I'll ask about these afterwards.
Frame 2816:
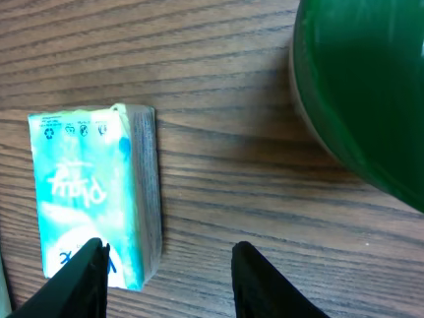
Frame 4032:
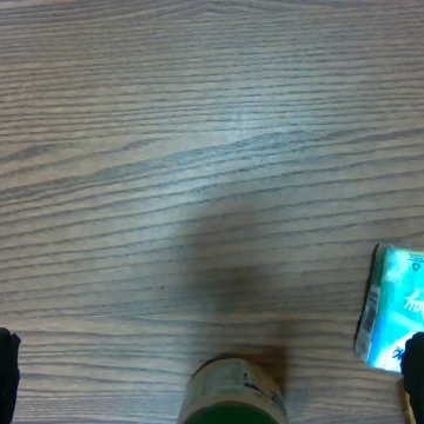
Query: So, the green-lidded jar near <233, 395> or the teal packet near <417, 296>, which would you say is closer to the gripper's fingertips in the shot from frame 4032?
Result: the green-lidded jar
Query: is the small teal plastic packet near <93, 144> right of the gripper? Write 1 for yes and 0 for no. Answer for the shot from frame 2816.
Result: 0
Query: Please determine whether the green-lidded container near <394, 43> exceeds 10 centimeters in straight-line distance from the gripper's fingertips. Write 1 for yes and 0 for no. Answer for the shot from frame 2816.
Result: 0
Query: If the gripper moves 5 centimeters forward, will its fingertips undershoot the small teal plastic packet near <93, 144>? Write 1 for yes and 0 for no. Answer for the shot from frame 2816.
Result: 0
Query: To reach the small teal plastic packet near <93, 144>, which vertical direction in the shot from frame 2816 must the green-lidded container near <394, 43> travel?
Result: down
